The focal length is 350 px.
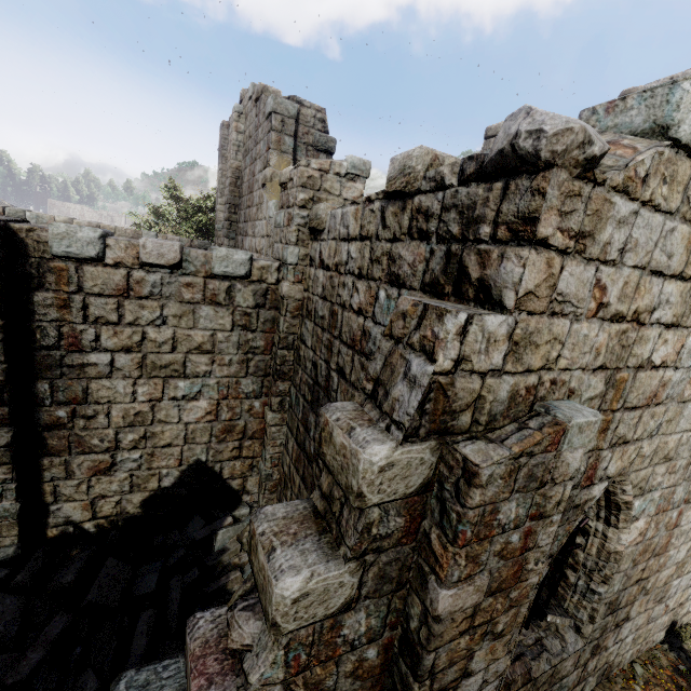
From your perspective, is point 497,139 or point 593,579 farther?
point 593,579

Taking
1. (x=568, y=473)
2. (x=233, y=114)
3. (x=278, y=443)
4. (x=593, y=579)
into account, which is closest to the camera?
(x=568, y=473)

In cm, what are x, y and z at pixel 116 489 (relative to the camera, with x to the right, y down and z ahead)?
(-433, 272, 652)

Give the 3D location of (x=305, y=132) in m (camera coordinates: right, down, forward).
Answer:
(-1.18, -6.22, 10.09)

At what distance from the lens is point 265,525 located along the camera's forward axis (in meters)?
2.72

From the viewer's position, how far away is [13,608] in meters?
4.80

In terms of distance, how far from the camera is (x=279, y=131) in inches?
377

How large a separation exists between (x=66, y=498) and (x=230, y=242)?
1083 centimetres

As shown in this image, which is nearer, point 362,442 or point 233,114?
point 362,442

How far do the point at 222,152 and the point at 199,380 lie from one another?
51.4ft

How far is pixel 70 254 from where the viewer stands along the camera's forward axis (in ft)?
17.1

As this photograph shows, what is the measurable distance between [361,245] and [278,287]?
8.76 feet

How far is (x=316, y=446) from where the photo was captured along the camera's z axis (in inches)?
115

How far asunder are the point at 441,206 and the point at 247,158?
1176 centimetres

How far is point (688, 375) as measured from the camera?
4.24 meters

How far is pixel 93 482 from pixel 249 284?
4598 millimetres

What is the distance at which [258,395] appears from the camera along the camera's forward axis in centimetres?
723

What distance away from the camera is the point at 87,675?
14.2 feet

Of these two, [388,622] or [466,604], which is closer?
[466,604]

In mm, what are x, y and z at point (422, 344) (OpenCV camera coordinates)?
(549, -4, 2455)

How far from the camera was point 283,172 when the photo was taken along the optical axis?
6812 millimetres

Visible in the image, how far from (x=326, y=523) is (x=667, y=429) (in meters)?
4.67

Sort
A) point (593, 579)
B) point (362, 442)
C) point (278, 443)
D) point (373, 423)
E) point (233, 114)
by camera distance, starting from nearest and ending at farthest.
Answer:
point (362, 442) → point (373, 423) → point (593, 579) → point (278, 443) → point (233, 114)
